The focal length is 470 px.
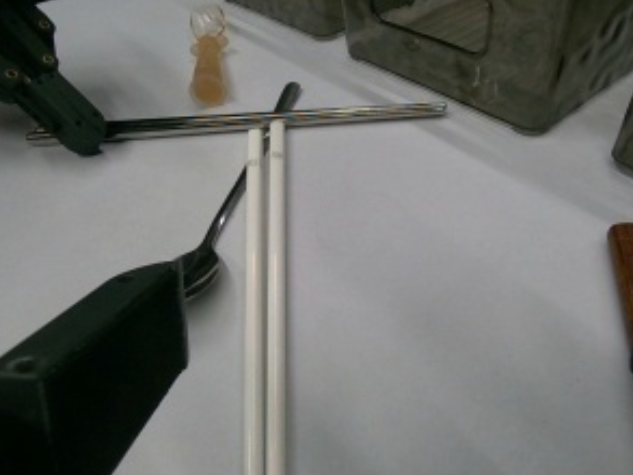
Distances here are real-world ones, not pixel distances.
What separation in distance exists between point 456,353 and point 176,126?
20.2 cm

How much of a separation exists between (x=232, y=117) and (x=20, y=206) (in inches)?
4.58

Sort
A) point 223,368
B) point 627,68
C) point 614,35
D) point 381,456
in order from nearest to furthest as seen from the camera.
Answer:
point 381,456 < point 223,368 < point 614,35 < point 627,68

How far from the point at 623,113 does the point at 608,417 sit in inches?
6.45

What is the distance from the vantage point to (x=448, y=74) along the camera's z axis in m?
0.243

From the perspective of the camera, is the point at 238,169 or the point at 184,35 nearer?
the point at 238,169

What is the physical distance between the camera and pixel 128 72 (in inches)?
13.67

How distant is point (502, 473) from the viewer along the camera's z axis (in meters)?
0.123

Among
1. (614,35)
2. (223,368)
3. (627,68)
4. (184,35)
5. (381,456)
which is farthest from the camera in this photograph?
(184,35)

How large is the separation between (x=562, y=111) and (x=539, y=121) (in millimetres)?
17

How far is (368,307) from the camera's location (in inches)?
6.66

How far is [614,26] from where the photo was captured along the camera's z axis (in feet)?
0.685

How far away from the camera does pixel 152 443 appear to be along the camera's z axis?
0.150 meters

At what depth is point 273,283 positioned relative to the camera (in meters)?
0.184

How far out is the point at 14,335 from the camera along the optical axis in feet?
0.631

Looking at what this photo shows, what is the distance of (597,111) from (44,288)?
0.887ft

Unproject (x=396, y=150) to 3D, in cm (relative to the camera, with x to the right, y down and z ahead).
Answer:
(4.0, -4.3, 23.1)

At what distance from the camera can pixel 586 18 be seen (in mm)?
191

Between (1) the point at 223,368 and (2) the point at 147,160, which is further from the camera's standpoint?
(2) the point at 147,160

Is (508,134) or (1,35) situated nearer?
(508,134)

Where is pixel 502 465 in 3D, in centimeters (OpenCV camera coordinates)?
(5.1, 6.3, 12.4)

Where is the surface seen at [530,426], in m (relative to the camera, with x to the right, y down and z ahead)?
(0.062, 0.055, 0.129)

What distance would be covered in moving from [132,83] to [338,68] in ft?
0.470
